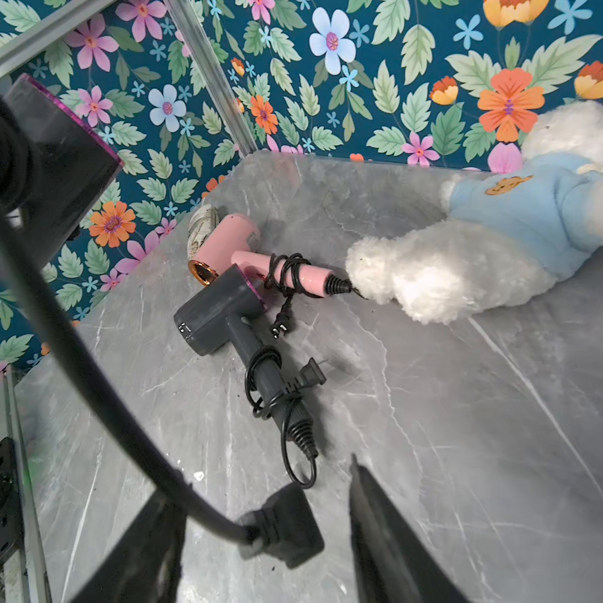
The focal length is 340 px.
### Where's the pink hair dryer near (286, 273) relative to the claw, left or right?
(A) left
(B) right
B

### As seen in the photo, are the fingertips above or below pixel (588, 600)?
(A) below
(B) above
B

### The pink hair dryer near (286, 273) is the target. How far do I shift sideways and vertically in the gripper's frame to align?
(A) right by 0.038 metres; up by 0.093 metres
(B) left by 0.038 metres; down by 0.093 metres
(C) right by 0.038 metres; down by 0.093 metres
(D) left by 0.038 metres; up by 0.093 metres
C

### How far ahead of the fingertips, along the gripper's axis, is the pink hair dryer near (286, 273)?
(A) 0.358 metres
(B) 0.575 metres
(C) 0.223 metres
A

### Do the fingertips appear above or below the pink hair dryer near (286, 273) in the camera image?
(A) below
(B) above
A

